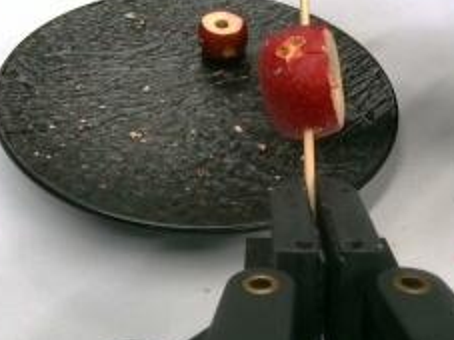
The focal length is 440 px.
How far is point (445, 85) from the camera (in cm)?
30.0
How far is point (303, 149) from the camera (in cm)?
22.1
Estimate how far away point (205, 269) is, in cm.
18.2
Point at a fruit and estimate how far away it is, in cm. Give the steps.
Pixel: (223, 29)
Opposite edges: (223, 11), (223, 61)
Apparent size = 61 − 11 = 50 px
Physical size ≈ 3.2 cm
Depth = focal length × physical size / apparent size = 440 × 3.2 / 50 = 28.2 cm
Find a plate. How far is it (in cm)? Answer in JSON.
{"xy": [135, 129], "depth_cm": 21.7}
